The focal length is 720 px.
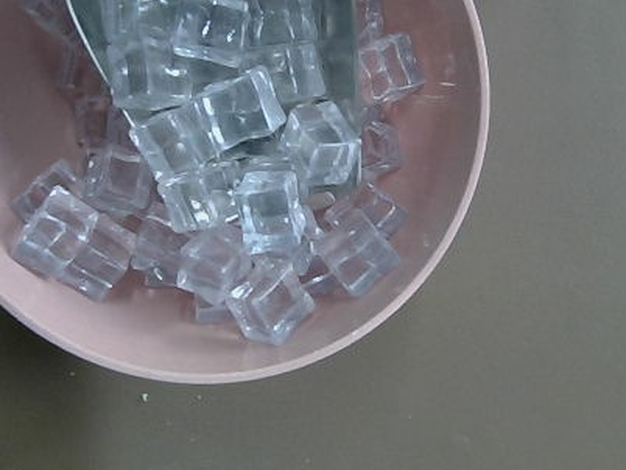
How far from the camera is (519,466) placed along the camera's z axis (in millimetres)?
376

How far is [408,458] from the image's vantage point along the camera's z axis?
366 millimetres

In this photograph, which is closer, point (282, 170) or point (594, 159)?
point (282, 170)

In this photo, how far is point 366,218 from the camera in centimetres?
28.0

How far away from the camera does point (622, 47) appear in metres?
0.370

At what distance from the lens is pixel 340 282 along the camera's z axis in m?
0.280

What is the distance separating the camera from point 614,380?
14.98 inches

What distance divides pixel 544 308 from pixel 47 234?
244mm

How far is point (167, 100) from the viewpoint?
0.253 m

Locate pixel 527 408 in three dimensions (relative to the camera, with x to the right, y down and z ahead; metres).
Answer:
(0.109, 0.088, 0.374)

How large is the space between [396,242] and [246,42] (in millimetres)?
97

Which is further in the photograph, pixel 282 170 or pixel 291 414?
pixel 291 414

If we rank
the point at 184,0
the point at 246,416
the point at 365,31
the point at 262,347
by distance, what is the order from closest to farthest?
the point at 184,0 → the point at 262,347 → the point at 365,31 → the point at 246,416

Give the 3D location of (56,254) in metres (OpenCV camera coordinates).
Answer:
(-0.096, 0.007, 0.268)

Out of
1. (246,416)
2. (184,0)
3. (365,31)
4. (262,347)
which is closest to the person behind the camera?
(184,0)

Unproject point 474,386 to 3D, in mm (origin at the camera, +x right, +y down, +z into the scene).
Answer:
(81, 76, 369)

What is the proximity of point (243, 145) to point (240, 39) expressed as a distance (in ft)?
0.124

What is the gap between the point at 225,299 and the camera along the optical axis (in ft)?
0.908

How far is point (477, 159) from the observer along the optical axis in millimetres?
262

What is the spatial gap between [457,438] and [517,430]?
0.032 m

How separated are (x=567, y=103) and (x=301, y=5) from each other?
17.5cm

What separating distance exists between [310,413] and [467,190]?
0.152m
